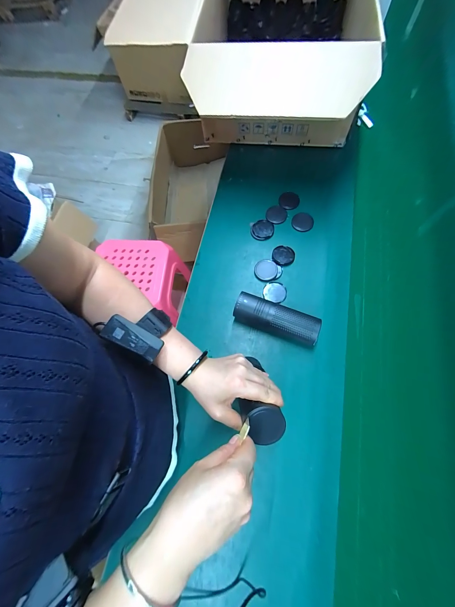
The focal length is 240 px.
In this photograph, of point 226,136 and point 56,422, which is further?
point 226,136

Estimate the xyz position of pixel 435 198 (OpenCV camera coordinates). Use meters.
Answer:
(1.060, -0.535, 1.251)

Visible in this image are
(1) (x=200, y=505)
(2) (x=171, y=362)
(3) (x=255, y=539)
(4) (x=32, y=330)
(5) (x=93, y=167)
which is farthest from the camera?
(5) (x=93, y=167)

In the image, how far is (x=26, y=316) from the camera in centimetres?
15.2

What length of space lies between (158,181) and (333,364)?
1.396 metres

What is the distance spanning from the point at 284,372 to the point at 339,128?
629 millimetres

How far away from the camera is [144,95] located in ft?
5.851

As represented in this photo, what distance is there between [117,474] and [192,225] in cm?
96.7

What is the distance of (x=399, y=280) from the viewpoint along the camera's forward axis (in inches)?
61.15

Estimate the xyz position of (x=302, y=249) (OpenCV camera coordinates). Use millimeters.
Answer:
(175, -125, 571)

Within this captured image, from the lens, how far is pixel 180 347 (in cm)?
33.5

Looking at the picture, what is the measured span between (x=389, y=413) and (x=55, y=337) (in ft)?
3.718

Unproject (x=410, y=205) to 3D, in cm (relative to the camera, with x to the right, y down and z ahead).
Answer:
(101.3, -54.3, 135.4)

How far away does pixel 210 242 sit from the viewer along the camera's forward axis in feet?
1.949

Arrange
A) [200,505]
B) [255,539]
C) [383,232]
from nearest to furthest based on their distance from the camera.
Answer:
[200,505], [255,539], [383,232]

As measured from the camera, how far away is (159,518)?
0.212m

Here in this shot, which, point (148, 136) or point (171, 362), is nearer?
point (171, 362)

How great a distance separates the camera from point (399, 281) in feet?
5.099

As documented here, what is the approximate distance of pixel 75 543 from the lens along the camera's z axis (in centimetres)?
21.3

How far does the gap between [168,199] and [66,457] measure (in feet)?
4.848

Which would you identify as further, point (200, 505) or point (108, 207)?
point (108, 207)

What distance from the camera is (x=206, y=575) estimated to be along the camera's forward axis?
0.380 m

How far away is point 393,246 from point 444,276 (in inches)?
12.06
